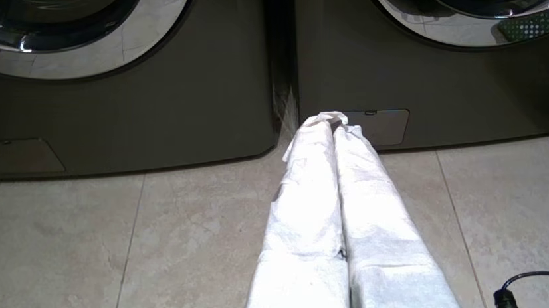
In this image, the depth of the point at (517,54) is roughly 77.8 cm.
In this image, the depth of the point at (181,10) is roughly 68.3 cm.
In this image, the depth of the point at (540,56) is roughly 78.7 cm.
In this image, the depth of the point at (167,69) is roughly 78.0 cm.
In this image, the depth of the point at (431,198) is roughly 91.0 cm.
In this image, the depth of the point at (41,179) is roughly 102.9 cm.
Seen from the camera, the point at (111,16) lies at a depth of 68.9 cm.
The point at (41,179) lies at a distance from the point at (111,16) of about 52.4 cm.
